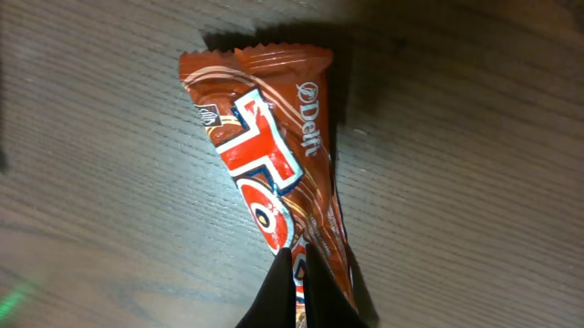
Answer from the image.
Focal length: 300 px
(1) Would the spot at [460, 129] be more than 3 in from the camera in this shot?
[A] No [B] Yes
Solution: [B]
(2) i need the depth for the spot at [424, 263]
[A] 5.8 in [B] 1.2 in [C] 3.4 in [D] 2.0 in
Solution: [A]
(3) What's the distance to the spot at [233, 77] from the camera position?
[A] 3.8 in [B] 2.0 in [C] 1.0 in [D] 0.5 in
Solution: [A]
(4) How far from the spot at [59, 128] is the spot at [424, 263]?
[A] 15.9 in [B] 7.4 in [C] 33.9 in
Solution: [B]
